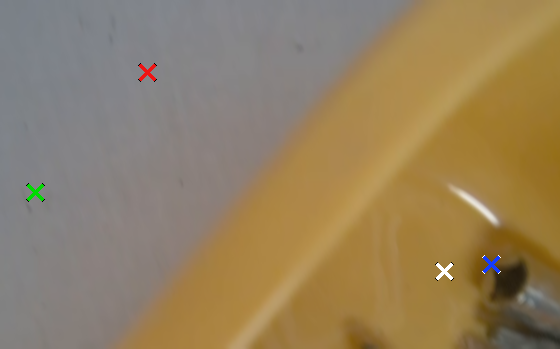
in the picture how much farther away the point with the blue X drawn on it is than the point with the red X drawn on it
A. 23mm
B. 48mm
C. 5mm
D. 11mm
A.
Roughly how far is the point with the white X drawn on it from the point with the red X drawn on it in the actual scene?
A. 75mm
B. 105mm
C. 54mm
A.
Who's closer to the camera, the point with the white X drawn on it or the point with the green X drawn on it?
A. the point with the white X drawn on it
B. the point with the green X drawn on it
B.
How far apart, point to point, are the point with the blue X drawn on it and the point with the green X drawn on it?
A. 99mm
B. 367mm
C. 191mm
A.
